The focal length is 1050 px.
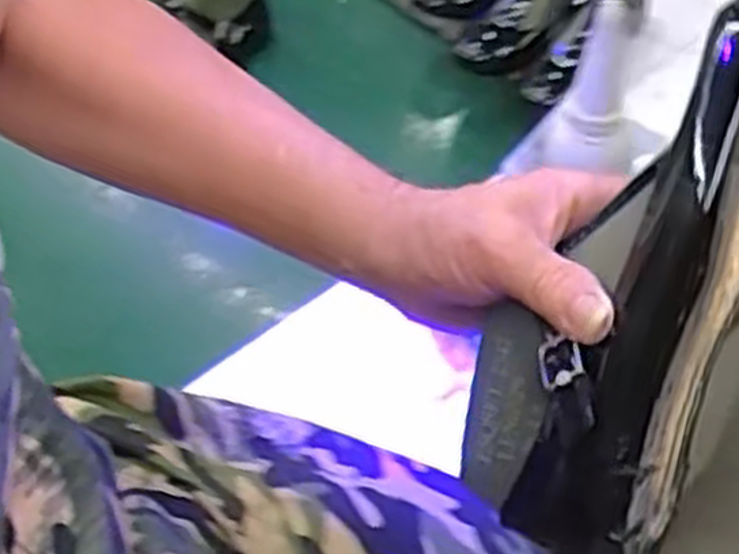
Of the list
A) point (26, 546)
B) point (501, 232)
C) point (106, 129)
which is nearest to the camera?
point (26, 546)

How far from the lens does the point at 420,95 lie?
1.235 m

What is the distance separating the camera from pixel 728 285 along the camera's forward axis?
1.329 feet

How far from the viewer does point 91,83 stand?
1.610 feet

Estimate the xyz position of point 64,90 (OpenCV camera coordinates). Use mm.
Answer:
(-142, -87, 496)

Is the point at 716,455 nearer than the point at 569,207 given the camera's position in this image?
No

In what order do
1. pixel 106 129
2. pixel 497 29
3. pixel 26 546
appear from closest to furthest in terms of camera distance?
pixel 26 546
pixel 106 129
pixel 497 29

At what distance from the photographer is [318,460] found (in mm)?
694

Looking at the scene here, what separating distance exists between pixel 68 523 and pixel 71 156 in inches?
7.46

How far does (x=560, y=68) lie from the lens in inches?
39.65

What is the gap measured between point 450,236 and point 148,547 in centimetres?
21.2

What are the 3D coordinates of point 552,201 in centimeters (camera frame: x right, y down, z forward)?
(8.0, -3.3, 45.5)

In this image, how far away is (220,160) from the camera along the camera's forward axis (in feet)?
1.594

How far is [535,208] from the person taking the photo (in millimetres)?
452

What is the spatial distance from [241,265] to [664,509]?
0.626 meters

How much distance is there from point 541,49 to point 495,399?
2.212 feet

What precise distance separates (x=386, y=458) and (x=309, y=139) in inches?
11.25

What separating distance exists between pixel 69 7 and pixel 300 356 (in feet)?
3.955

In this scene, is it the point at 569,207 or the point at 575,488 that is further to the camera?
the point at 569,207

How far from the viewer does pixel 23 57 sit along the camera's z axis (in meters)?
0.490

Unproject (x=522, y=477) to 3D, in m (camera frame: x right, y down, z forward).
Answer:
(0.066, 0.086, 0.447)

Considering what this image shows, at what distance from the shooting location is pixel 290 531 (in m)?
0.620

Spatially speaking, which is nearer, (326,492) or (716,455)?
(326,492)
